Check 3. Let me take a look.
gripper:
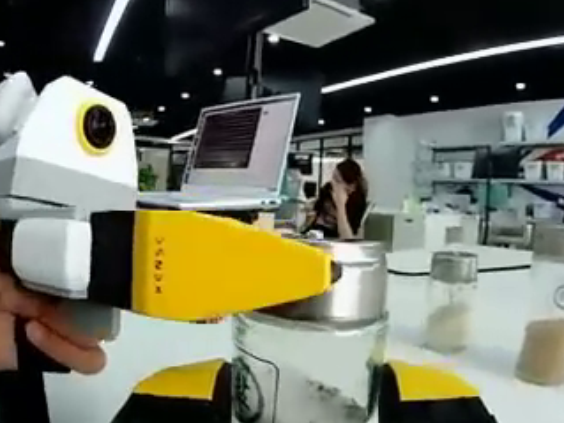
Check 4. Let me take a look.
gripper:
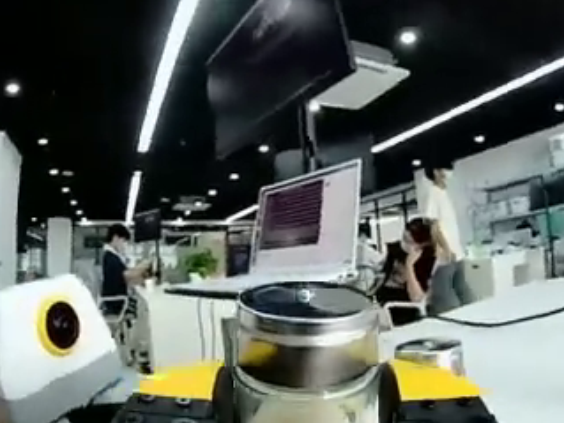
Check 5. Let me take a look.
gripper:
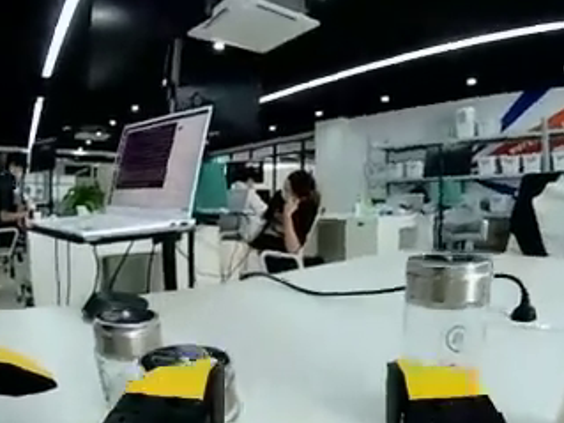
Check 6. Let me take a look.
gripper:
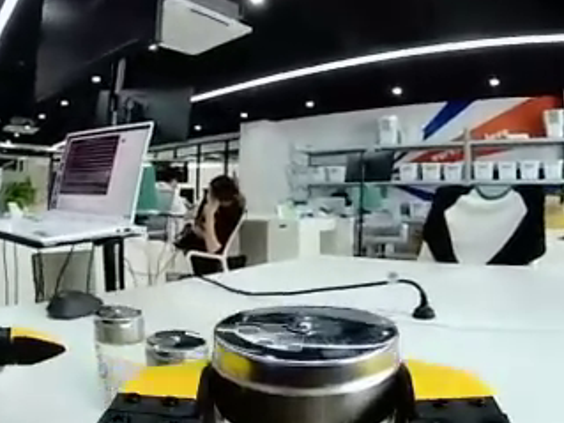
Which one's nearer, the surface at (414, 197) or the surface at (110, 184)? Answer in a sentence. The surface at (110, 184) sits closer.
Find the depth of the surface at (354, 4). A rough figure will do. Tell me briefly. Estimated at 3.3 metres.
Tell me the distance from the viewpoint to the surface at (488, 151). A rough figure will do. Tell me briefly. 4.4 metres, roughly.
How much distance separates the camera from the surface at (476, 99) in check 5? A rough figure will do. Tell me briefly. 4.8 metres.
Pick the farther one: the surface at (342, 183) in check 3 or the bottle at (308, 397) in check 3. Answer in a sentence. The surface at (342, 183) in check 3 is the more distant one.
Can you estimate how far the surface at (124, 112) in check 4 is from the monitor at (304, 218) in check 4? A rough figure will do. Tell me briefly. Somewhere around 4.1 metres.
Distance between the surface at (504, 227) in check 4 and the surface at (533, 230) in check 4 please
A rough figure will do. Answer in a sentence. I'd say 0.6 metres.
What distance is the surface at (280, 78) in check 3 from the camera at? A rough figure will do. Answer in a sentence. That's 2.0 metres.
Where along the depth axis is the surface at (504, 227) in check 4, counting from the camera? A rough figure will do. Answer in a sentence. It's 4.7 metres away.
